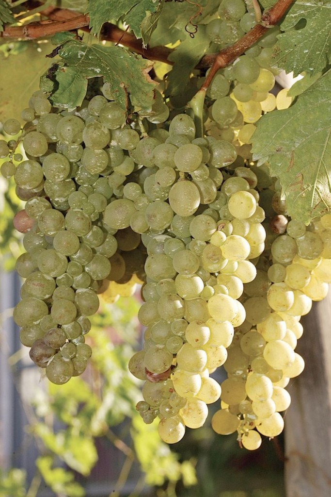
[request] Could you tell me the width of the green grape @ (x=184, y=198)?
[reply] I'd say 1.5 cm.
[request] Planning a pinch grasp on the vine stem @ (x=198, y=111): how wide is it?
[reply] Somewhere near 0.5 cm.
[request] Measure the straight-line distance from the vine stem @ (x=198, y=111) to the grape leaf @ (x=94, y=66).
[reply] About 6.0 cm, straight-line.
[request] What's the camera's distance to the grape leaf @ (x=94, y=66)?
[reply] Close to 40.7 cm.
